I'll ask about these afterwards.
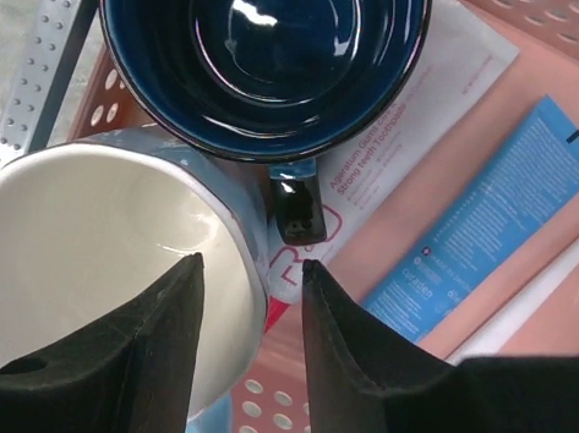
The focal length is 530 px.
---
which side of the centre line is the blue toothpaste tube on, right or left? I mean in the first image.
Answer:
right
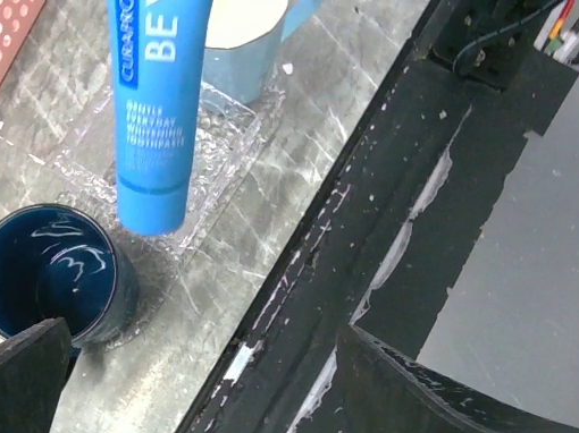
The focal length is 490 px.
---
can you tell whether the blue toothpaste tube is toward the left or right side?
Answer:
left
